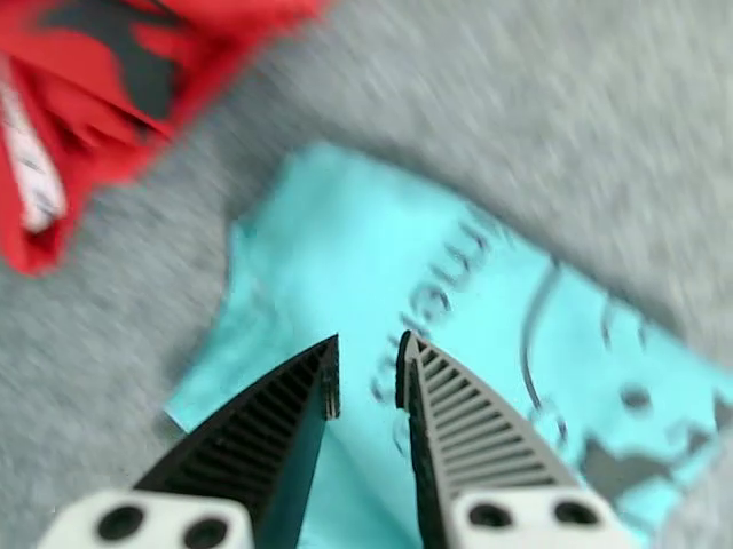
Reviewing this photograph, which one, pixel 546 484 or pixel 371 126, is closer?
pixel 546 484

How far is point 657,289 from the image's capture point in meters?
0.19

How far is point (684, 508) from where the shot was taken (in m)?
0.20

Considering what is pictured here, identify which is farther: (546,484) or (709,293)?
(709,293)

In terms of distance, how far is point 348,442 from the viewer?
0.19 m

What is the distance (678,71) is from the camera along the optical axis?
182mm

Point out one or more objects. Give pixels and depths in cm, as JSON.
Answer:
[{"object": "teal shirt", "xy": [345, 252], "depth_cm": 17.8}, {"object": "red shirt", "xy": [139, 57], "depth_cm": 14.8}]

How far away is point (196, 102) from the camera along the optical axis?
166 millimetres

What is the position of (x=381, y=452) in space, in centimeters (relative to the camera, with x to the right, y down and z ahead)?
(0.9, 6.6, 18.8)

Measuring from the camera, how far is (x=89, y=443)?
0.621 ft

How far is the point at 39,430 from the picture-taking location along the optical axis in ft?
0.61

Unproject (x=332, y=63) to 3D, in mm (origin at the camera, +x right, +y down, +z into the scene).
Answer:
(-9, -73, 185)

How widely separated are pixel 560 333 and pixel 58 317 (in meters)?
0.18

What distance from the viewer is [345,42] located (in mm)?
185

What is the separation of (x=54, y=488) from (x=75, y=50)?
152mm

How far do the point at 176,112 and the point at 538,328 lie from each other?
140mm

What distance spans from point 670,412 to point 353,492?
115mm
